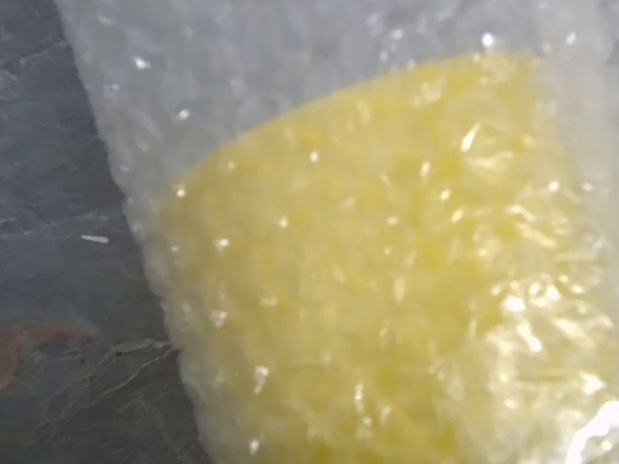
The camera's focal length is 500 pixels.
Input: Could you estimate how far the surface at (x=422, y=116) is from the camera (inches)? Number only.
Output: 2.7
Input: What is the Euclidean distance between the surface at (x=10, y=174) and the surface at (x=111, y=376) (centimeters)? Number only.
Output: 4.6
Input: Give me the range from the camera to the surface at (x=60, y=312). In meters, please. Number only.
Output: 0.118
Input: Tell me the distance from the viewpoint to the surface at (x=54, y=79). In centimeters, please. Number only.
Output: 12.6
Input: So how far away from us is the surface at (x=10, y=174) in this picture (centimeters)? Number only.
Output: 12.0
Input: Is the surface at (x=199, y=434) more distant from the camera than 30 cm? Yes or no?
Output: no
